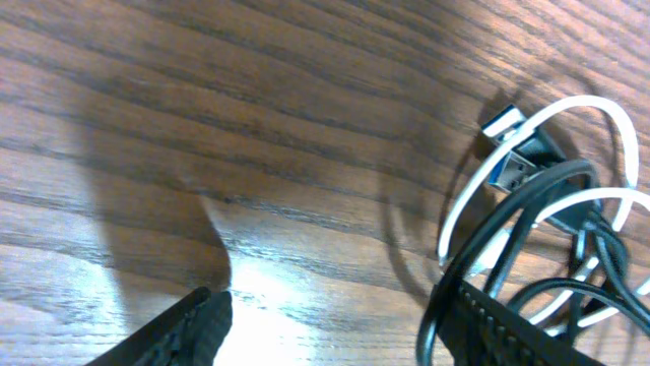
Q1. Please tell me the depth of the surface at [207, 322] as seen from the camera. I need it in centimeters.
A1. 8.6 cm

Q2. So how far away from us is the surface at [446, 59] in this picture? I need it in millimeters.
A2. 103 mm

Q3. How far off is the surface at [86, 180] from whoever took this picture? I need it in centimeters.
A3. 8.2 cm

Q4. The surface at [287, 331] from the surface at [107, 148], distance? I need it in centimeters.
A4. 7.8 cm

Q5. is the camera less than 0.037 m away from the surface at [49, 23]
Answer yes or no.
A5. no

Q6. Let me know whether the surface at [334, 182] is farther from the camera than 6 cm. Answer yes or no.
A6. yes

